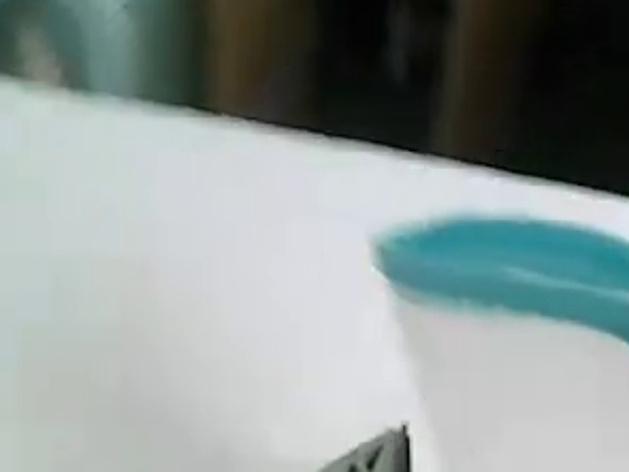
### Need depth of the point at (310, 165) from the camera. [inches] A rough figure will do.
26 inches

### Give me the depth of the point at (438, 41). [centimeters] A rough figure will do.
204 centimeters

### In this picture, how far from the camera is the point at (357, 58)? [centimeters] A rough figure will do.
213 centimeters

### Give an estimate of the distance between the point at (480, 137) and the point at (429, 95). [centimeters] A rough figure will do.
63 centimeters

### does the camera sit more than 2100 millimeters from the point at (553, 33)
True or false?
false

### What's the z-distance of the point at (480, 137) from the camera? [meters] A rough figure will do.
1.45 meters

